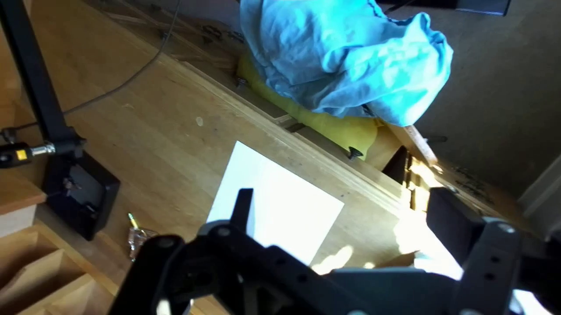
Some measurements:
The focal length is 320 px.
[request] Can you tell how far point [318, 289] is from the camera, in m? Number only.
[reply] 0.079
[request] Point [281, 268] — depth, in m? Number only.
[reply] 0.088
[request] From the camera, how far is point [335, 276], in m? Number only.
[reply] 0.094
[request] Can you tell how far point [92, 84] is from the camera, in m? Number only.
[reply] 0.688
[request] Need to know the nearer one: point [91, 29] or point [473, 116].
[reply] point [91, 29]
